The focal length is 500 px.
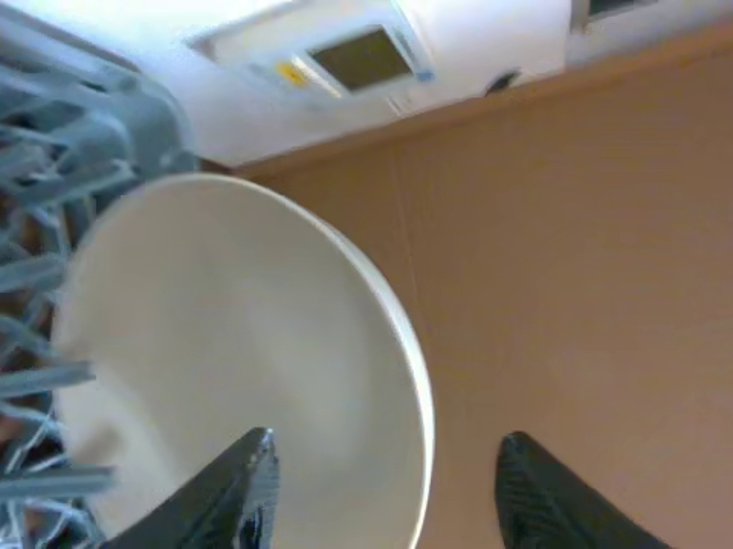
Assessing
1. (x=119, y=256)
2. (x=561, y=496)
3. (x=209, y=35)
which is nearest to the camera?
(x=561, y=496)

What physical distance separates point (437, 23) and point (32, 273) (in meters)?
0.296

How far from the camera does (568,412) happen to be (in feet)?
1.578

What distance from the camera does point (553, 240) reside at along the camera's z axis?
490mm

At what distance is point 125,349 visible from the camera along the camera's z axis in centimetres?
25.2

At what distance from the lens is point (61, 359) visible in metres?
0.256

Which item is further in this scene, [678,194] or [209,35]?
[678,194]

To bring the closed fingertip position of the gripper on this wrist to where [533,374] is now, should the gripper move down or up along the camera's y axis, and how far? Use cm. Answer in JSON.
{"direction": "down", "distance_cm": 6.6}

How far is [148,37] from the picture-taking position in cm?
30.4

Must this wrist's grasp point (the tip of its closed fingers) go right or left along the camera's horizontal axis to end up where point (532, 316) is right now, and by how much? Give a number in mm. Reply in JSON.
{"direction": "right", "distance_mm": 164}

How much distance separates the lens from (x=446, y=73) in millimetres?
427

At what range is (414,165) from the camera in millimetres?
531

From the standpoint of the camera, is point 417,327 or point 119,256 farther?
point 417,327

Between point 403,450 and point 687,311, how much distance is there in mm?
401

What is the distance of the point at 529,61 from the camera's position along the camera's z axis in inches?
17.22

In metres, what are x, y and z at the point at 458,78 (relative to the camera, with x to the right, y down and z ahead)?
(0.083, -0.176, 0.439)

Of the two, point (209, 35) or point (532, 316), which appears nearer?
point (209, 35)

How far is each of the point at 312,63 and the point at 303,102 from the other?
6.4 centimetres

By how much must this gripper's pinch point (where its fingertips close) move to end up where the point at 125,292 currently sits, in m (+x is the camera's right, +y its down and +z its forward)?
(-0.119, -0.026, 0.147)

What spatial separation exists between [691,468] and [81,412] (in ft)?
1.646

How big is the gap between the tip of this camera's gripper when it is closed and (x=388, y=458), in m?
0.095

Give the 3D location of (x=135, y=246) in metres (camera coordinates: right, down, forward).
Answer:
(-0.105, -0.013, 0.229)

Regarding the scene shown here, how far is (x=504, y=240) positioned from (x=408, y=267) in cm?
10.4

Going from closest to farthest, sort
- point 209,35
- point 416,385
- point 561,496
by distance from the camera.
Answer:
point 561,496 → point 416,385 → point 209,35

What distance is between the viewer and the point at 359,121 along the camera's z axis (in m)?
0.499

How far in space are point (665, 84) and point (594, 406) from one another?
1.052 feet

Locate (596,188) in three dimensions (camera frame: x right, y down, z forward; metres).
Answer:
(0.228, -0.085, 0.480)
